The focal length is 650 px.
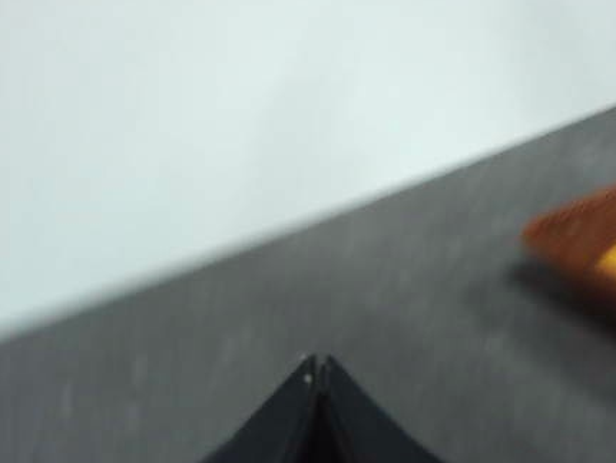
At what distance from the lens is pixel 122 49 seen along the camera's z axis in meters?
0.700

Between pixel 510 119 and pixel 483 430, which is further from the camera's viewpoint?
pixel 510 119

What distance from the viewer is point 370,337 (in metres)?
0.590

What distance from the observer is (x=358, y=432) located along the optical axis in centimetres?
9.7

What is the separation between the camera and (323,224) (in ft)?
2.835

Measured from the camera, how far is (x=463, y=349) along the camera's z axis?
1.762 ft

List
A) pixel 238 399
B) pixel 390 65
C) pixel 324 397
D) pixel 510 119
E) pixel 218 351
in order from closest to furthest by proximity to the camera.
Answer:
pixel 324 397
pixel 238 399
pixel 218 351
pixel 390 65
pixel 510 119

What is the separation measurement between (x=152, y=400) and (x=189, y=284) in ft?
0.711

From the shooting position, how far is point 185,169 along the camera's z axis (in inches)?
30.33

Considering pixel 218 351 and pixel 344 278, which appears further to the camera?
pixel 344 278

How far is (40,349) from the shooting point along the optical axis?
0.717m

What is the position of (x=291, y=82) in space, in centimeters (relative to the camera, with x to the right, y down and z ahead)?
(-2.0, -18.1, 79.4)

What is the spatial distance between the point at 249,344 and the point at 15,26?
389 millimetres

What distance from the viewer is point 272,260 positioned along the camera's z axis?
797 mm

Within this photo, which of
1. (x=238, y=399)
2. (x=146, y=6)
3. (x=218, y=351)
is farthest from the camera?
(x=146, y=6)

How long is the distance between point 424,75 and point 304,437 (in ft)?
2.674

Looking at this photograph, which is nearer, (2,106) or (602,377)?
(602,377)

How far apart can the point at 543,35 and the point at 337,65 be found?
327 mm

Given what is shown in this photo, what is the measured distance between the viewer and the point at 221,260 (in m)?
0.829

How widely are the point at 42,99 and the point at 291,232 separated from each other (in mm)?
337

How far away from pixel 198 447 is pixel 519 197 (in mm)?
502

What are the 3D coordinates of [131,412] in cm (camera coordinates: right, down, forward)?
(-15.7, 16.1, 57.9)

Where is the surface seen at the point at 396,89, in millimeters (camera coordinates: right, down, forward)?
(116, -186, 857)
